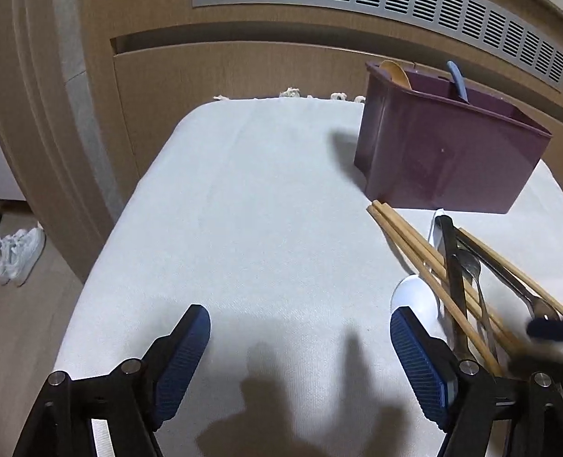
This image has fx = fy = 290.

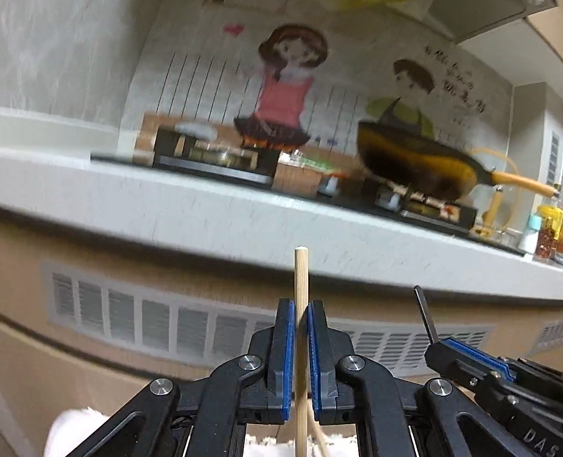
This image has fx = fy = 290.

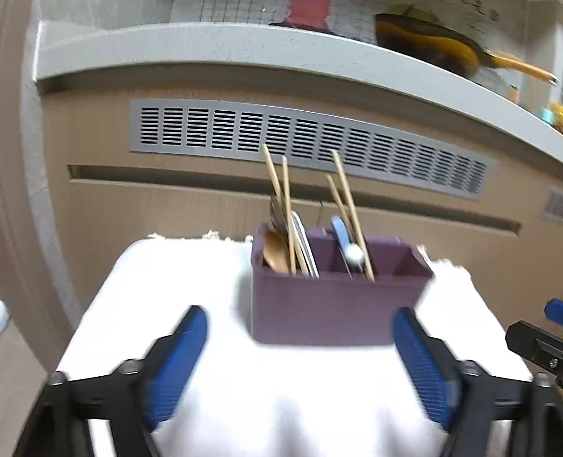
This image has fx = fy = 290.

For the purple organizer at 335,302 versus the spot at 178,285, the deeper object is the spot at 178,285.
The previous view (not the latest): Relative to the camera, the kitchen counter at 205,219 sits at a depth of 208 mm.
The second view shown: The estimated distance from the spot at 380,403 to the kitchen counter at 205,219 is 177 mm.
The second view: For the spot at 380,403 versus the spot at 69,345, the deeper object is the spot at 69,345.
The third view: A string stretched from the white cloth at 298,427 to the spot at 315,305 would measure 119 mm.
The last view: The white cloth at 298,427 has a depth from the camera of 209 mm.
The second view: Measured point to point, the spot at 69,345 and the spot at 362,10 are 1081 mm apart.
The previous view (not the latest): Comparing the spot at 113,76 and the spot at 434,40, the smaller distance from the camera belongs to the spot at 113,76.
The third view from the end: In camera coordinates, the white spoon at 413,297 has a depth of 171 mm.
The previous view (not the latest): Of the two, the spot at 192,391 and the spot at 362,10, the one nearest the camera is the spot at 192,391.
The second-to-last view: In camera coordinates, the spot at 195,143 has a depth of 458 mm.
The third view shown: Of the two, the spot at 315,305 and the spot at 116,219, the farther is the spot at 116,219.
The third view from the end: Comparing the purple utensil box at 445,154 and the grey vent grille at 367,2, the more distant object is the grey vent grille.
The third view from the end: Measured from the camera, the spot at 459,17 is 241 mm away.
